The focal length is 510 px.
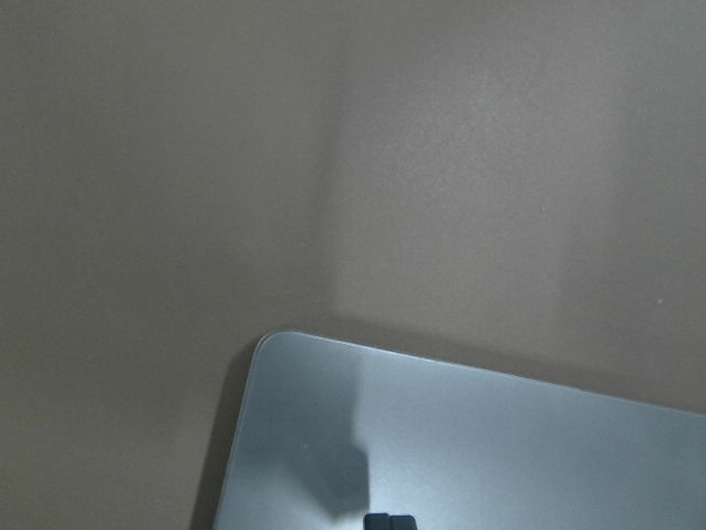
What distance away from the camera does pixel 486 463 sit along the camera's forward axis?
19.5cm

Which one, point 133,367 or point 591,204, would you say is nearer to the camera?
point 133,367

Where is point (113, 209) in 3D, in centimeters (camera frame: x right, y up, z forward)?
(-7.8, 1.8, 16.9)

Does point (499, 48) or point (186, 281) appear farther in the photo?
point (499, 48)

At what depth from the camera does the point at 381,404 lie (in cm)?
18.5

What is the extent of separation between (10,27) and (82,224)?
0.217ft

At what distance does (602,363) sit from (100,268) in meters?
0.198

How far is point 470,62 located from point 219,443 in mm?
172

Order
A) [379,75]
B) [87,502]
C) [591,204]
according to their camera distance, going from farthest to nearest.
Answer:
1. [591,204]
2. [379,75]
3. [87,502]

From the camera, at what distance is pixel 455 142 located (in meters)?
0.203

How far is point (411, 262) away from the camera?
196 millimetres

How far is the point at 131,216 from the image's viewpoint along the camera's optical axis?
0.170 meters

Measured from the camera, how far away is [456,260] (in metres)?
0.201

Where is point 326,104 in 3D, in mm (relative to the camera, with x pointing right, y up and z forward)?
(-10, 59, 190)

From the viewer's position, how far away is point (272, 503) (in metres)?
0.173

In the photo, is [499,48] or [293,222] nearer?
[293,222]

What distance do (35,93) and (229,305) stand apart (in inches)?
3.60

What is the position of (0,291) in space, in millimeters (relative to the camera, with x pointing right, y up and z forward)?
(-109, -8, 159)

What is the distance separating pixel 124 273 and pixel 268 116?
0.073 metres

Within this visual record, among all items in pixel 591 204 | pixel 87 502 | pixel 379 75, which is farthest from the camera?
pixel 591 204

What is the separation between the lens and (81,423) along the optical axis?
16.4 cm

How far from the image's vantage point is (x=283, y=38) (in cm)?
18.6

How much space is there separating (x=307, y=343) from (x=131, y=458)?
6.8 cm
